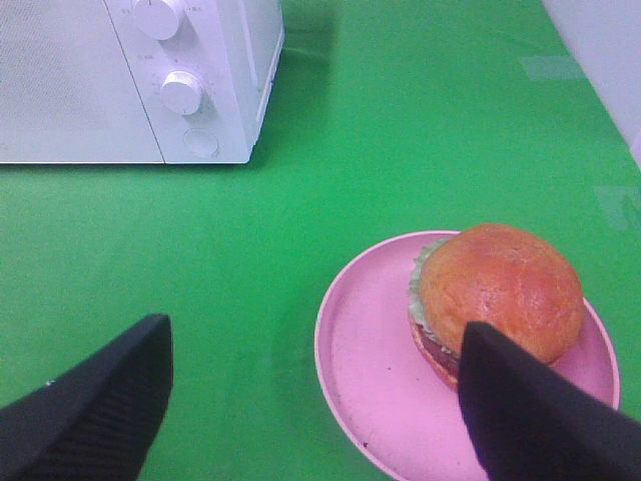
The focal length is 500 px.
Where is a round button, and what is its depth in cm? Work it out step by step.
Location: (156, 17)
Edges: (134, 20), (181, 20)
Size in the image = 181 - 134 = 47 px
Real size ≈ 3.8 cm
Distance from the camera = focal length × real size / size in the image = 500 × 3.8 / 47 = 40.4 cm
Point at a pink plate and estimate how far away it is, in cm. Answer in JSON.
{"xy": [386, 396], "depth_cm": 36.9}
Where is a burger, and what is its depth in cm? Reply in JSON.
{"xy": [495, 275], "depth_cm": 30.6}
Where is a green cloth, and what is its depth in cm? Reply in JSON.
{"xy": [411, 120], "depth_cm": 58.2}
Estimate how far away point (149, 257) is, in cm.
47.2
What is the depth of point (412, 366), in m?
0.382
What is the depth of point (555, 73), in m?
0.625
